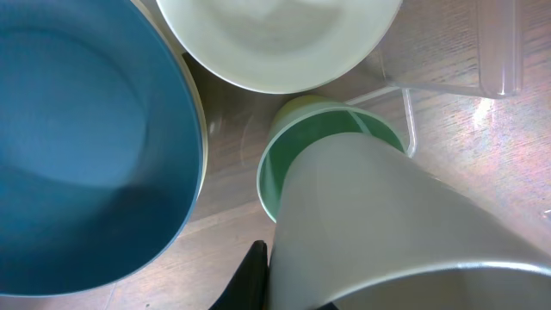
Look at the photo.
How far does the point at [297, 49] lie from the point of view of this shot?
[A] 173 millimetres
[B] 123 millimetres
A

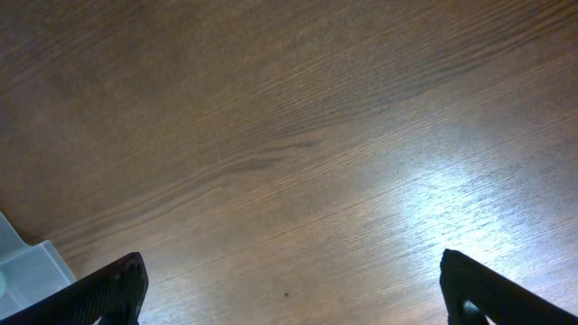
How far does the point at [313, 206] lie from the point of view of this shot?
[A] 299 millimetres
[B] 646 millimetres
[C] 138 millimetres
A

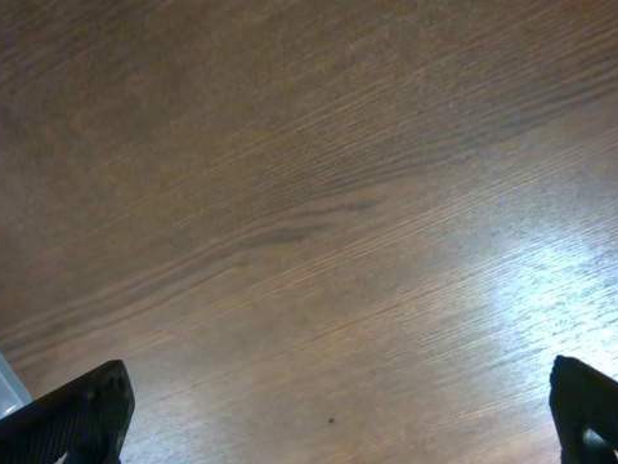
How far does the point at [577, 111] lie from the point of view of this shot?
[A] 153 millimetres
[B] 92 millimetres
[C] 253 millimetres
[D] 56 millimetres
C

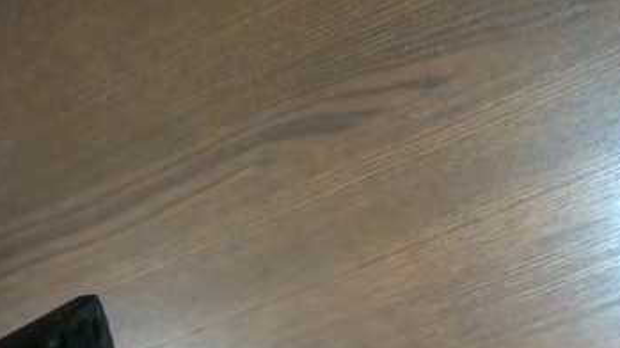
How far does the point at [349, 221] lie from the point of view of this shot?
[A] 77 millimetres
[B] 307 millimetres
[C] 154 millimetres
B

